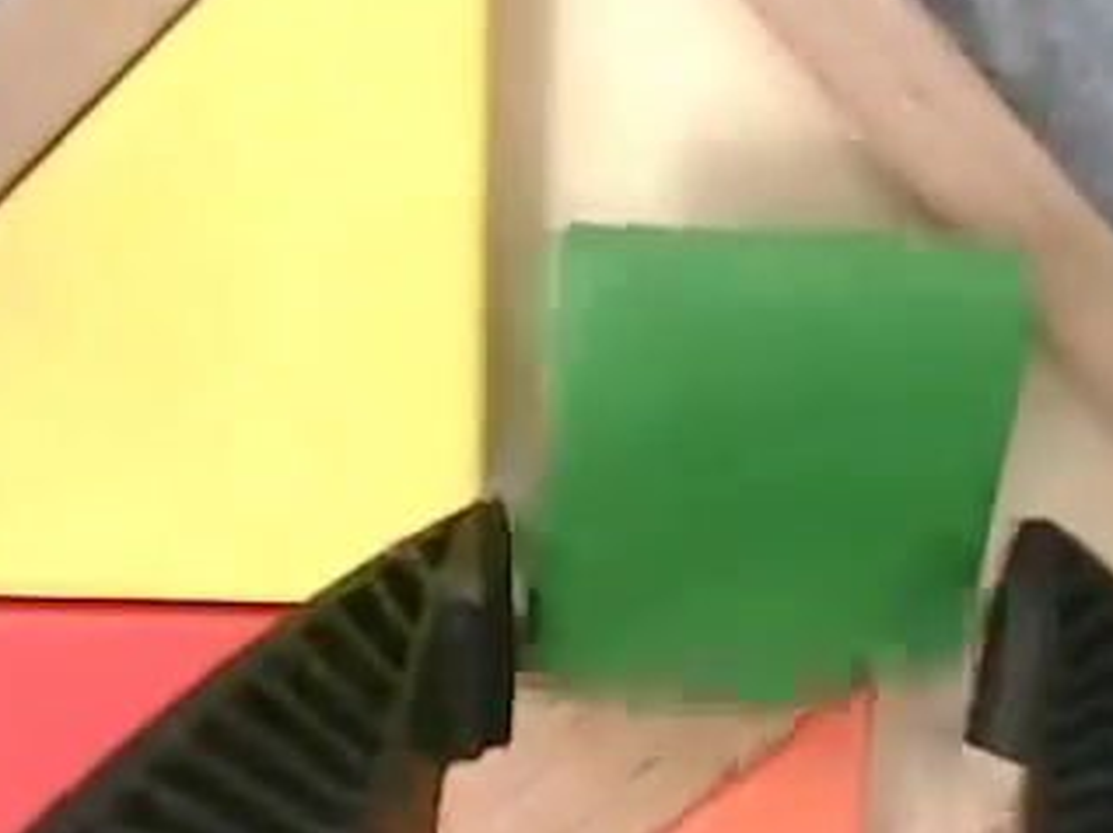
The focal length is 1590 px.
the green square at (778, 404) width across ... 3.3 cm
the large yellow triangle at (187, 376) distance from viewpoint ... 13.3 cm
